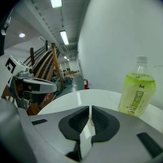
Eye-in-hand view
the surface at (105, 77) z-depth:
0.55m
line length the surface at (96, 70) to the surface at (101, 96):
0.61m
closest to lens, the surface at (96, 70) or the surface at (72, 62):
the surface at (96, 70)
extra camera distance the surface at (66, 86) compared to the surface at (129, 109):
2.69m
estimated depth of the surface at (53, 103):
0.30m
